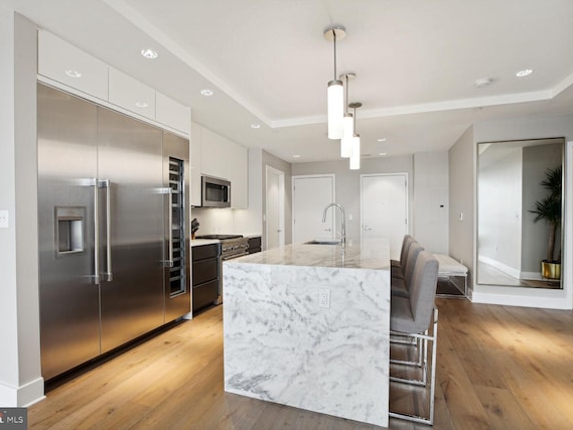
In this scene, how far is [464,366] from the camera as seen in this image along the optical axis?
247 centimetres

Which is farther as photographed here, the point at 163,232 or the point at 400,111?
the point at 400,111

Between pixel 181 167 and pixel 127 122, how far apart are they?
2.63 feet

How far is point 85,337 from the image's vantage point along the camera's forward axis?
229 cm

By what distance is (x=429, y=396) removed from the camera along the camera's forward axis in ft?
6.67

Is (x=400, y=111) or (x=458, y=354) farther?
(x=400, y=111)

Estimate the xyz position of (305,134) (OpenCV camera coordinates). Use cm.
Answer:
(28, -120, 473)

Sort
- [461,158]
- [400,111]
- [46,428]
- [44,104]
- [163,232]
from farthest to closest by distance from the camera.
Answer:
1. [461,158]
2. [400,111]
3. [163,232]
4. [44,104]
5. [46,428]

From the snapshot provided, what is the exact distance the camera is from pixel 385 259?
2.13 m

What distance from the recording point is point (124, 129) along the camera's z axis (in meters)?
2.63

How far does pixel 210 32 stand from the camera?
228 centimetres

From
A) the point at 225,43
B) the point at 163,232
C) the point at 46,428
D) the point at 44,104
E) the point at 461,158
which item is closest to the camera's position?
the point at 46,428

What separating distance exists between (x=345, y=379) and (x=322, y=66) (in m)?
2.49

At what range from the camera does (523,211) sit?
4.22 metres

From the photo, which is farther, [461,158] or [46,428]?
[461,158]

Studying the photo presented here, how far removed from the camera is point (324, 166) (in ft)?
23.1

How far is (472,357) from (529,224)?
2.51 m

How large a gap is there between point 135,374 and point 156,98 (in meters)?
2.39

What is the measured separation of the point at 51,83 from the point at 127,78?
704mm

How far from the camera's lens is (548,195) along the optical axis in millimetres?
4124

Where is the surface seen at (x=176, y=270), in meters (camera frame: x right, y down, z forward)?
(-1.17, 0.59, 3.34)

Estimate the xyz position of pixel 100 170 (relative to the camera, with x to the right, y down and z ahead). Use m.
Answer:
(-1.44, -0.34, 2.41)

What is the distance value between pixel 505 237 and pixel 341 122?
3404 millimetres
